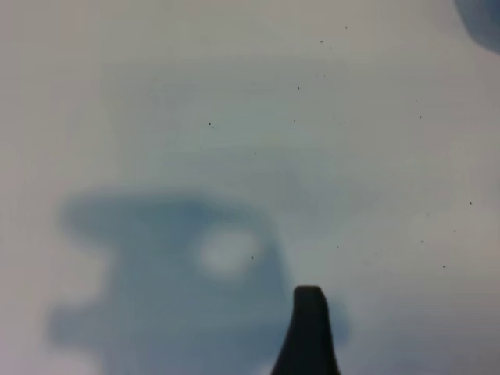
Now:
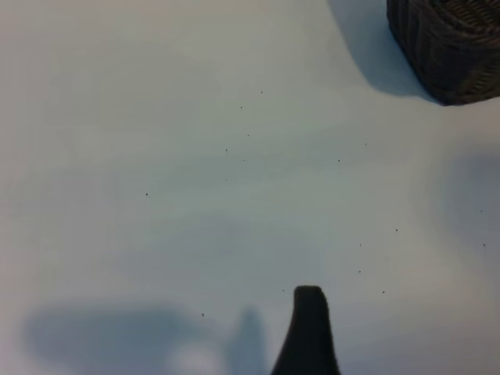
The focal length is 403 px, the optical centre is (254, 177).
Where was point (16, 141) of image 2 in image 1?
[69, 67]
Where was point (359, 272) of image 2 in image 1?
[405, 265]
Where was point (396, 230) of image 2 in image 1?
[453, 227]
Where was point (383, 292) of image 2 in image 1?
[427, 291]
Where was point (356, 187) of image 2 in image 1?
[418, 173]
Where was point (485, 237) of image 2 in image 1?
out of view
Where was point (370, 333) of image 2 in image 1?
[405, 330]
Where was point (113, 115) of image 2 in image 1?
[170, 53]
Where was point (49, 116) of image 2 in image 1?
[104, 44]
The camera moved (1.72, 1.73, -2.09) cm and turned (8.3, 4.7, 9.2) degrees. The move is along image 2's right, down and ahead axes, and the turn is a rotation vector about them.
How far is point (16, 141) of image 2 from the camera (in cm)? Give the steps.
Match in image 1: (69, 67)
Lens distortion: small
With the camera's turn undone = (69, 67) rotated by (-8.3, -4.7, -9.2) degrees = (21, 158)
Disparity in y = 158 − 141 = 17 px
Pixels from centre = 158 − 177 = -19 px
Depth = (focal length × move down − pixels from centre × move ahead) / disparity = (403 × 1.73 − (-19) × (-2.09)) / 17 = (697.19 − 39.71) / 17 = 657.48 / 17 = 38.7 cm
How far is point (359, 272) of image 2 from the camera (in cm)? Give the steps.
Match in image 1: (405, 265)
Lens distortion: small
With the camera's turn undone = (405, 265) rotated by (-8.3, -4.7, -9.2) degrees = (390, 301)
Disparity in x = 390 − 359 = 31 px
Pixels from centre = 390 − 254 = 136 px
Depth = (focal length × move right − pixels from centre × move ahead) / disparity = (403 × 1.72 − 136 × (-2.09)) / 31 = (693.16 − (-284.24)) / 31 = 977.4 / 31 = 31.5 cm
